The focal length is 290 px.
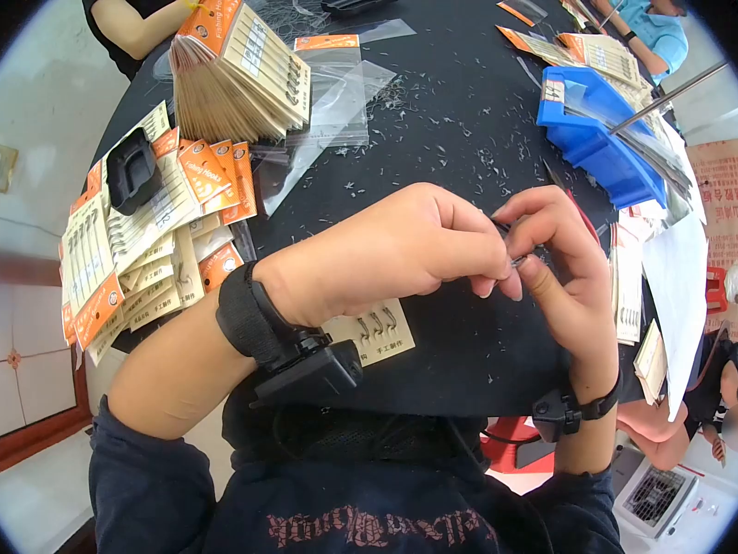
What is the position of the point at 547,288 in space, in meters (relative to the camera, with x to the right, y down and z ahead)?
(0.115, 0.006, 0.157)

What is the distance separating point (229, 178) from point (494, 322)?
25.0cm

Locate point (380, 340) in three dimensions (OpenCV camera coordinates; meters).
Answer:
(0.009, 0.050, 0.220)

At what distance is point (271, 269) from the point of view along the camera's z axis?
0.141 m

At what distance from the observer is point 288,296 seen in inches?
5.53

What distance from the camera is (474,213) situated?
0.159 meters

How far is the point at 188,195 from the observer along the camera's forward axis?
0.183 m

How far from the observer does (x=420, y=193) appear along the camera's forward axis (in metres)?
0.157

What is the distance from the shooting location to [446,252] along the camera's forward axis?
0.426ft

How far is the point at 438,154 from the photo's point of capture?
0.238 m

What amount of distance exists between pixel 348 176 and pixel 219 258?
12.8cm

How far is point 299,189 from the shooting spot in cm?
22.4

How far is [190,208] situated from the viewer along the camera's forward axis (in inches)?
7.10

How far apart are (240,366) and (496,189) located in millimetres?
258

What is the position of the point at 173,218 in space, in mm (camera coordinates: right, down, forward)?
(-149, -47, 177)
